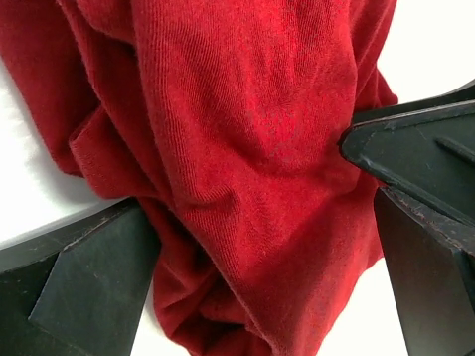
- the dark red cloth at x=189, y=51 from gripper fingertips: 7.3 centimeters
